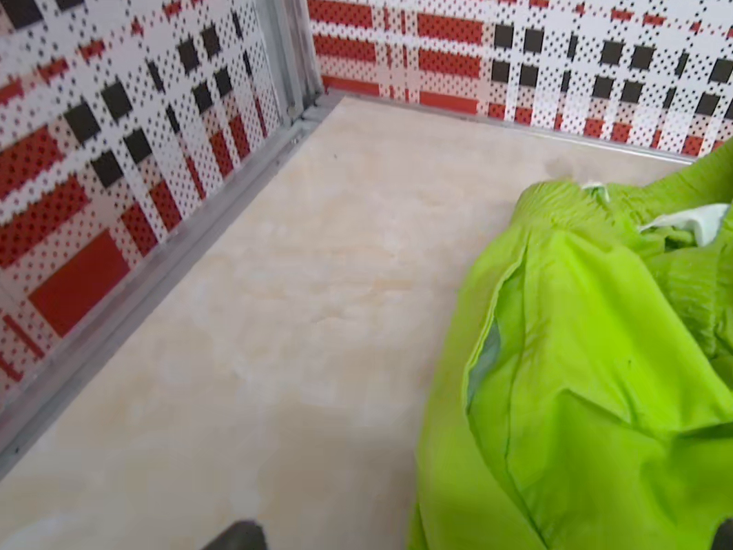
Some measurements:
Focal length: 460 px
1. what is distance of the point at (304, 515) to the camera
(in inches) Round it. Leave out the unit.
9
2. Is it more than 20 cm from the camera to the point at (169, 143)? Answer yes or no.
yes
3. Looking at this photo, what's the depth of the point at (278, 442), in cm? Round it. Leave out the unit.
26
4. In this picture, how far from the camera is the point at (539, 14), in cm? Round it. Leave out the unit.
43
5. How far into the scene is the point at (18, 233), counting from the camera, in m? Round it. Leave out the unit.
0.36
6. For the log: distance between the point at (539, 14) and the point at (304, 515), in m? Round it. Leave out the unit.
0.44
